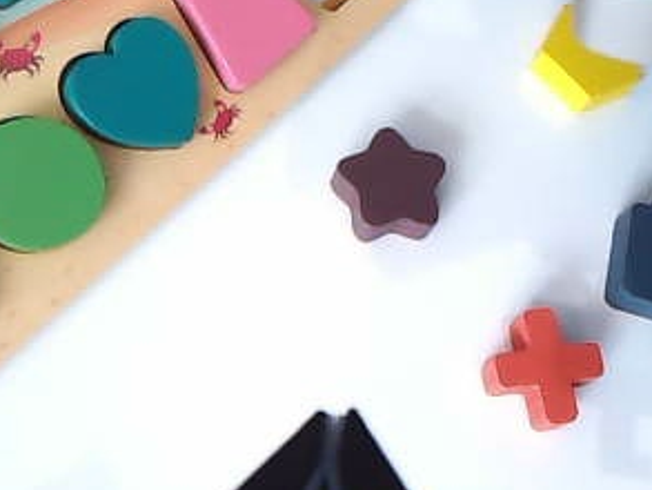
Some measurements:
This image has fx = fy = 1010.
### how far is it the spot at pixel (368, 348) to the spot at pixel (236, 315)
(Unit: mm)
39 millimetres

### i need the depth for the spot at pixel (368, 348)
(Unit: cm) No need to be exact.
29 centimetres

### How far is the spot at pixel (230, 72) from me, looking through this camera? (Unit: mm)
296 millimetres

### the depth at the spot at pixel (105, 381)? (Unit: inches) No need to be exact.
11 inches

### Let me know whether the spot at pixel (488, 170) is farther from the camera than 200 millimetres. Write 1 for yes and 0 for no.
1

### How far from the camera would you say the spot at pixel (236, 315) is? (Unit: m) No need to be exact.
0.29 metres

